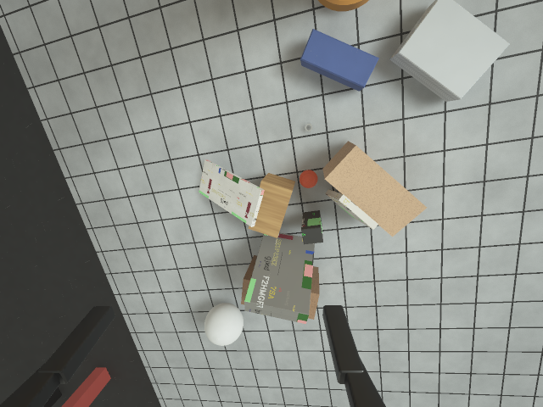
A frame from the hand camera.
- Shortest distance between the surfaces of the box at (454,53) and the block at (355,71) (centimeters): 2.0
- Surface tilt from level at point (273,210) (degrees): 0
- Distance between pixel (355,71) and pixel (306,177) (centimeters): 13.6
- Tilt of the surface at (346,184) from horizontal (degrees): 0
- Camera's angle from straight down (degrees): 20
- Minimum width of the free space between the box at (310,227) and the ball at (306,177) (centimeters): 4.0
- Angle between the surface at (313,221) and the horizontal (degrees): 90
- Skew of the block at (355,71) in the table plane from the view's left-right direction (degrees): 23
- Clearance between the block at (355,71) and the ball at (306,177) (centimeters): 11.4
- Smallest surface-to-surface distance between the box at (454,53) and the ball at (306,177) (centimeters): 16.0
